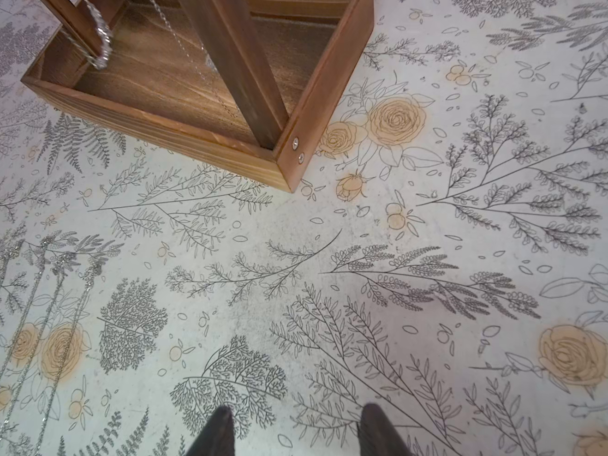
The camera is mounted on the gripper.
[request] Before grasping the brown wooden jewelry display stand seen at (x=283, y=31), what lateral and vertical alignment move is needed? Measure in millimetres.
[reply] 13 mm left, then 125 mm up
[request] Question for the scene: gripper goes 100 mm ahead in its facing direction — is the brown wooden jewelry display stand still beyond it?
[reply] Yes
